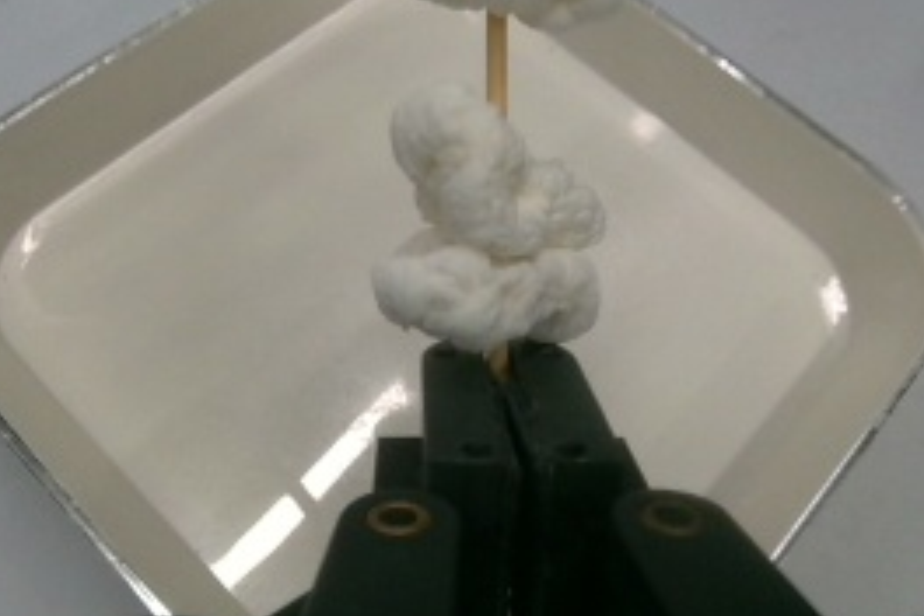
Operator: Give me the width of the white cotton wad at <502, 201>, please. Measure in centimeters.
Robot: approximately 1.6 centimeters
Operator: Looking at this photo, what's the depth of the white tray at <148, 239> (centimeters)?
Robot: approximately 15.1 centimeters
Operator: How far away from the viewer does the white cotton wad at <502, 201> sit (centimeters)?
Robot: approximately 9.4 centimeters
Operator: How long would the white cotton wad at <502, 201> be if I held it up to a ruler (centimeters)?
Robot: approximately 2.8 centimeters
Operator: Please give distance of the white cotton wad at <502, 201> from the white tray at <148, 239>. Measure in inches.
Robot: approximately 3.4 inches
